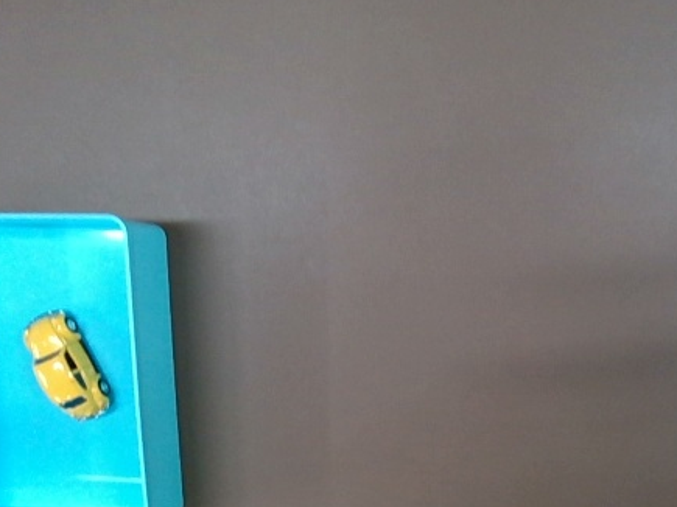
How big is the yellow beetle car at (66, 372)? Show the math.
Actual size ≈ 11.1 cm
Edges: (38, 316), (90, 417)
Size in the image = sqrt((90 - 38)^2 + (417 - 316)^2) = 114 px
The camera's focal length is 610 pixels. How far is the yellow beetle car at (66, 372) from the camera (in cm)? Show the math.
Depth = focal length * actual size / size in the image = 610 * 11.1 / 114 = 59.4 cm
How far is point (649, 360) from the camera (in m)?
0.60
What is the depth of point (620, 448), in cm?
61.9
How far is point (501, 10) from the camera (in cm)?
54.1
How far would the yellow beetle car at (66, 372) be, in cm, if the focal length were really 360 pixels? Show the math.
Depth = focal length * actual size / size in the image = 360 * 11.1 / 114 = 35.1 cm
